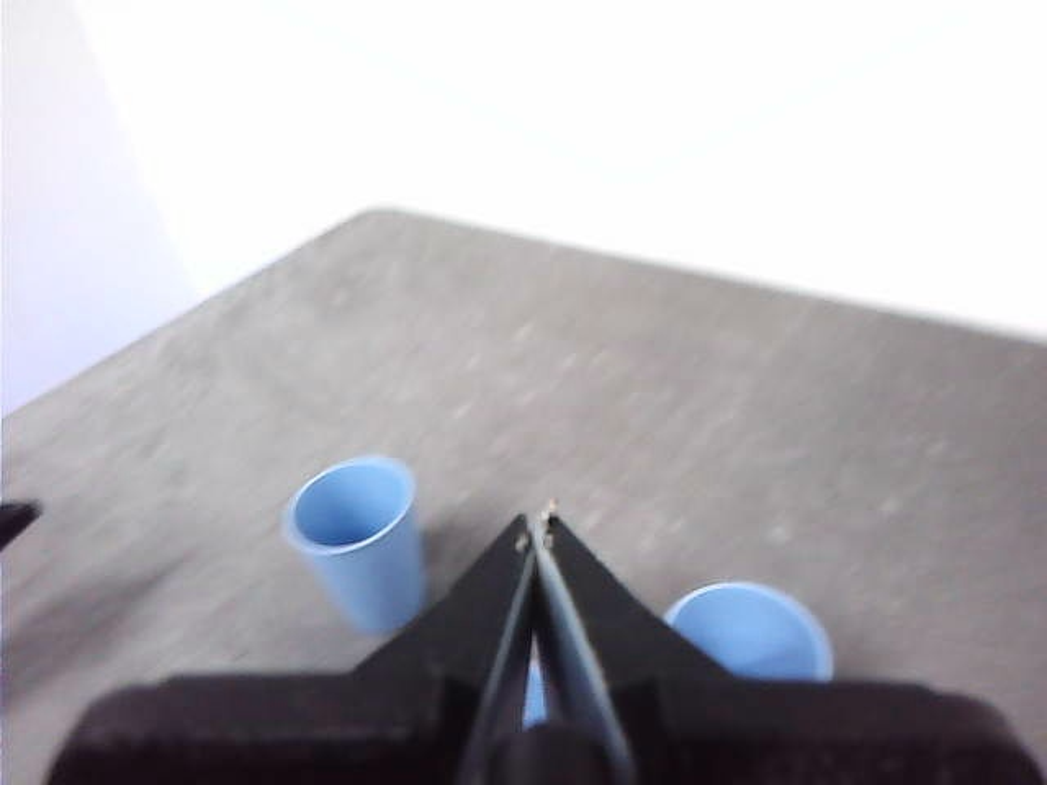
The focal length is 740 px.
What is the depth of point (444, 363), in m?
0.79
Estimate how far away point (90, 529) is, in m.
0.66
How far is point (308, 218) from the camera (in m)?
1.17
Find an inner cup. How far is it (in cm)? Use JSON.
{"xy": [350, 502], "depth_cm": 52.9}
